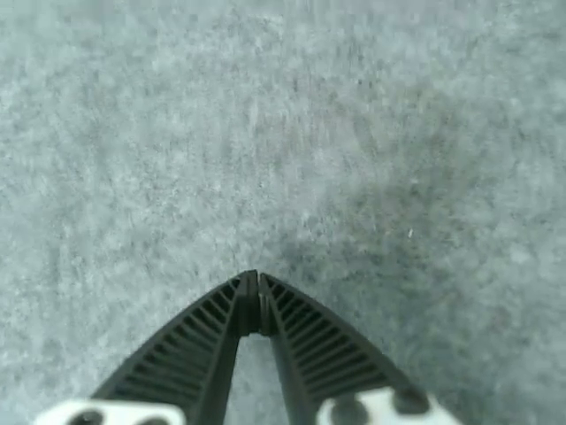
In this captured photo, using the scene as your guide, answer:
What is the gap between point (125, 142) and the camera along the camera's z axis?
0.19 m

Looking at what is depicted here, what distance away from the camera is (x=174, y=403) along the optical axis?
0.08m

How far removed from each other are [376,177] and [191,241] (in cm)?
8.4

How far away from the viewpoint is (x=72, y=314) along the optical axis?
165 millimetres

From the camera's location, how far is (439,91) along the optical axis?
18.1 cm

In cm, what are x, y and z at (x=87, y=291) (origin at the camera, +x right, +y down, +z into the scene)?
(-8.1, 3.3, 16.8)

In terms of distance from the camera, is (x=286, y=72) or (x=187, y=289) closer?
(x=187, y=289)

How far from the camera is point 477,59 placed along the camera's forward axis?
18.5cm

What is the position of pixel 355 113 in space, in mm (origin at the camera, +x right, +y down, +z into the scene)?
(34, -45, 182)

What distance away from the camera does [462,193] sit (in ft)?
0.54

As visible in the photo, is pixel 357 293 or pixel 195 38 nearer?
pixel 357 293

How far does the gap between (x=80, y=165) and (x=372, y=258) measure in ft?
0.46

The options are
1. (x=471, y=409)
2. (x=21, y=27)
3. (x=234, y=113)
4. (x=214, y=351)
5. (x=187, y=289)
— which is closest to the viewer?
(x=214, y=351)

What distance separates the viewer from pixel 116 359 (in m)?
0.16

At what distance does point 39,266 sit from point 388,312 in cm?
14.9

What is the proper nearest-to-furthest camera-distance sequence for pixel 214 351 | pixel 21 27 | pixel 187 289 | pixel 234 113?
pixel 214 351, pixel 187 289, pixel 234 113, pixel 21 27

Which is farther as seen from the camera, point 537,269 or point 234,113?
point 234,113

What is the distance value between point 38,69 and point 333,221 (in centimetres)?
17.5

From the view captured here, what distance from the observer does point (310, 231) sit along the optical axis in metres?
0.17

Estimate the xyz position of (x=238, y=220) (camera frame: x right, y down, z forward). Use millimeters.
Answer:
(-19, 3, 172)

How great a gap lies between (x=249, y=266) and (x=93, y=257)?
2.70 inches

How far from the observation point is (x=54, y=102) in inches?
7.92

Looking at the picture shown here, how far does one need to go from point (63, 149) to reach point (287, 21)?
127 mm
